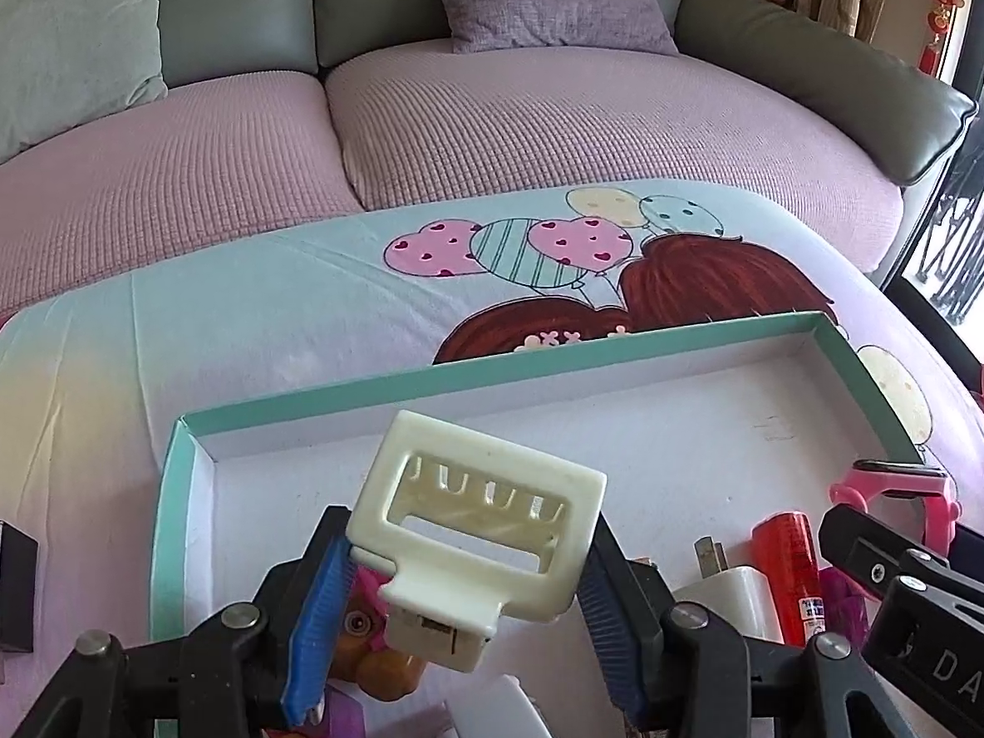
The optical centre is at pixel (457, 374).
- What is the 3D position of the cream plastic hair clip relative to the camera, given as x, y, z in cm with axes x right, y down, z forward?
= (0.5, 3.3, 11.6)
